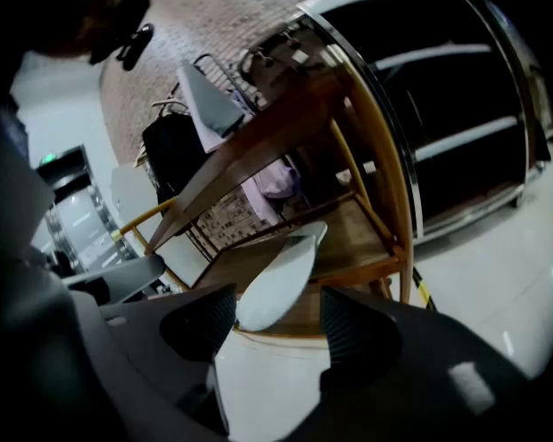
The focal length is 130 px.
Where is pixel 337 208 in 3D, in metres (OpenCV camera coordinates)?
(0.183, -0.038, 0.382)

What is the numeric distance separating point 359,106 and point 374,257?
0.192 m

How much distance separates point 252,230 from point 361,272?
109.9 centimetres

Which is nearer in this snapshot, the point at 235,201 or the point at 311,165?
the point at 311,165

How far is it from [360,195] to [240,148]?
348 millimetres

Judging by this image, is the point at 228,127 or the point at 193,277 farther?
the point at 193,277

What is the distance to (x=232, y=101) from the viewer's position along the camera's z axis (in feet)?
1.195

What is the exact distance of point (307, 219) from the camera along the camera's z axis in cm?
43.3

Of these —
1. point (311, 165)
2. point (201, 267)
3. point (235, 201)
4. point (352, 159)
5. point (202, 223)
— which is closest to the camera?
point (352, 159)

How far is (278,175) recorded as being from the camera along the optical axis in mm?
482

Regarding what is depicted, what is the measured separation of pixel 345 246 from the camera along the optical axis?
23.4cm

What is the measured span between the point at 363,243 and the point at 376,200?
266 millimetres

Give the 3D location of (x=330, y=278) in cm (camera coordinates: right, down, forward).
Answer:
(7.6, 8.2, 17.6)

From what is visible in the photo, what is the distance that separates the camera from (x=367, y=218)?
0.848 ft

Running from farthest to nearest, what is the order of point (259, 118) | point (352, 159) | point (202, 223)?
point (202, 223) > point (352, 159) > point (259, 118)

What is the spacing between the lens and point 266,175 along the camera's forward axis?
51.4 centimetres

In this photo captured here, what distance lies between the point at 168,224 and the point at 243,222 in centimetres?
98.9

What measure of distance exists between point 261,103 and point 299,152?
34.1 centimetres

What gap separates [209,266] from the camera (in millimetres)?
556

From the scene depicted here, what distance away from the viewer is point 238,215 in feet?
3.798

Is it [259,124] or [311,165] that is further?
[311,165]

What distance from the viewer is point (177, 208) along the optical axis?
0.568 feet

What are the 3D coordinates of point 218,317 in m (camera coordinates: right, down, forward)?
(-0.035, 0.058, 0.068)
